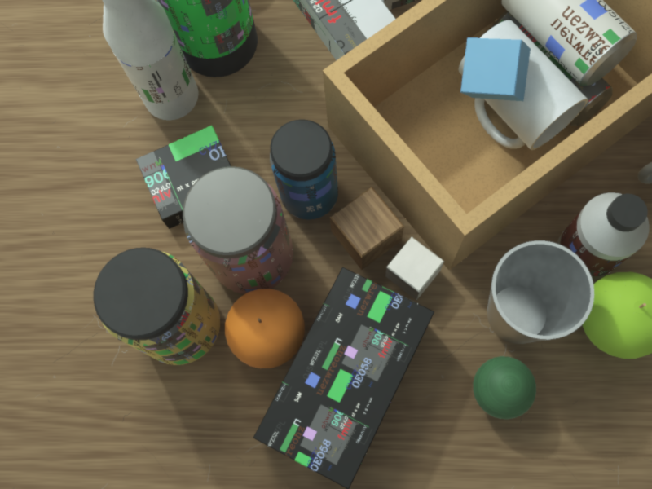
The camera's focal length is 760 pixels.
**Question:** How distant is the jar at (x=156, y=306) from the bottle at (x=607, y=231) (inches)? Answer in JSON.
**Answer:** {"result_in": 15.2}

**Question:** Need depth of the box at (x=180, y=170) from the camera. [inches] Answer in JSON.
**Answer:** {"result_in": 30.3}

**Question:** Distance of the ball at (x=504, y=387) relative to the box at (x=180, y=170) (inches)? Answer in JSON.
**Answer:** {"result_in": 14.9}

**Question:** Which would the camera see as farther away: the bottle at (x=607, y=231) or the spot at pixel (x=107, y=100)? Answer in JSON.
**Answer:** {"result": "spot at pixel (x=107, y=100)"}

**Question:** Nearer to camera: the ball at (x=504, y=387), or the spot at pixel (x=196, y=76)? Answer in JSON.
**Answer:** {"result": "ball at (x=504, y=387)"}

